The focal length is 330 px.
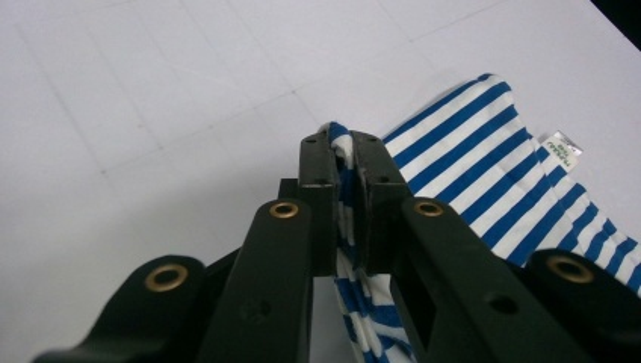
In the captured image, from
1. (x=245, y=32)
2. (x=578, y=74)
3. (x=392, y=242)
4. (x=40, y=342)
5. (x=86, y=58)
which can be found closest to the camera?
(x=392, y=242)

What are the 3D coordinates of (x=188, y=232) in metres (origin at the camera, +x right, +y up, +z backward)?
(-0.069, -0.026, -0.169)

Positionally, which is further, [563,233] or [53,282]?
[563,233]

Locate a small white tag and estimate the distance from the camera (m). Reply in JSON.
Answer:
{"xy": [563, 150], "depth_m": 0.265}

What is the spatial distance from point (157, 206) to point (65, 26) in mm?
124

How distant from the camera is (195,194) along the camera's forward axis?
0.177 meters

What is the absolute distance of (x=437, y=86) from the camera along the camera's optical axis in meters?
0.255

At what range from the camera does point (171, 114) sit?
18.9cm

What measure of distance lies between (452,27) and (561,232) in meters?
0.189

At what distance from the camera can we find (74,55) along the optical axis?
18.6cm

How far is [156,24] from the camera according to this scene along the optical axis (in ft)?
0.681

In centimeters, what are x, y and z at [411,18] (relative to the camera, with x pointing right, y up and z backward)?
(7.7, 13.9, -27.8)

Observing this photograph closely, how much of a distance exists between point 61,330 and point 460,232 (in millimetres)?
167

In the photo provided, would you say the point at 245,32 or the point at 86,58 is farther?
the point at 245,32

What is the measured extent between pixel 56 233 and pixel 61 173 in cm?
3.1

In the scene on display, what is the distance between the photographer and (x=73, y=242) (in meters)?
0.153

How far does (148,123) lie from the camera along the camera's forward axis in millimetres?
184

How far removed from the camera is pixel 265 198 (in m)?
0.186
